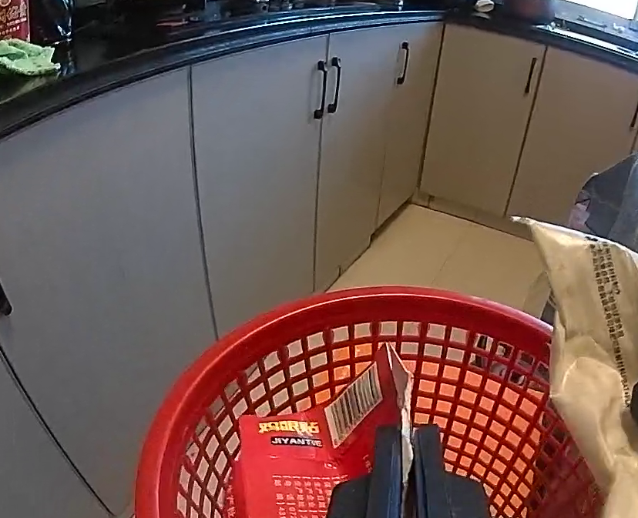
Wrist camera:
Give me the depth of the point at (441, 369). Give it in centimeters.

23.6 centimeters

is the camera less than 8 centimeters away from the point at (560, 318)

No

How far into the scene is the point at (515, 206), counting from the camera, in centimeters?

163.2 centimeters

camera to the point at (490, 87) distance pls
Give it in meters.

1.477 meters

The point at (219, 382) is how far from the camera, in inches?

7.9 inches

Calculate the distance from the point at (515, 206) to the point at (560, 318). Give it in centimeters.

165.7 centimeters

